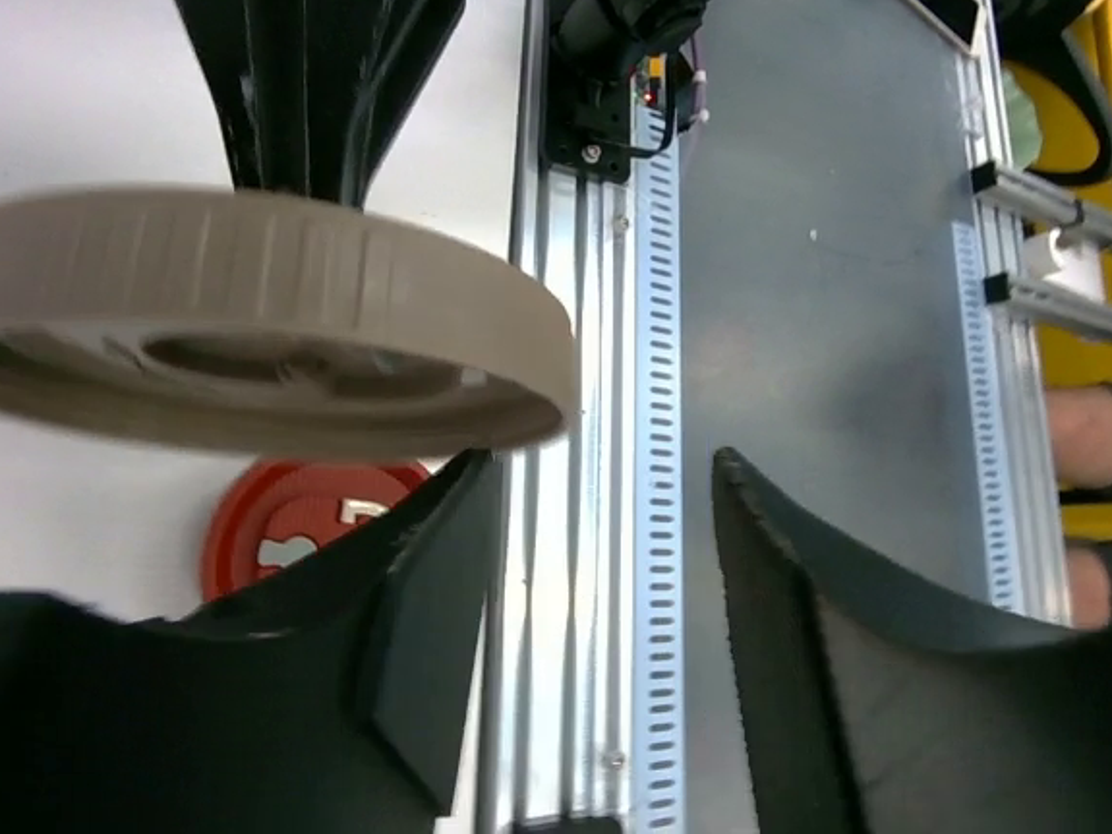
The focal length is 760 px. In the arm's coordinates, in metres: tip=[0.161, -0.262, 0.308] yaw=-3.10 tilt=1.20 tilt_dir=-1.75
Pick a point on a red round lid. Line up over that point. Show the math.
Red round lid: pixel (283, 509)
Where the gripper would land: (335, 542)
Offset right in the picture ≈ -0.034 m
Offset up in the picture ≈ 0.010 m
Picture right, in the arm's axes = (cos(yaw), sin(yaw)) = (cos(-3.10), sin(-3.10)) = (-0.999, -0.042)
Picture up, in the arm's axes = (-sin(yaw), cos(yaw)) = (0.042, -0.999)
Move = offset right × picture right + offset up × picture up = -0.034 × (-0.999, -0.042) + 0.010 × (0.042, -0.999) = (0.034, -0.009) m
New position = tip + move = (0.161, -0.262) + (0.034, -0.009) = (0.195, -0.271) m
Length of the move = √(0.034² + (-0.009)²) = 0.035 m
Lined up before moving (within 0.02 m)? 0.035 ≥ 0.02, so no
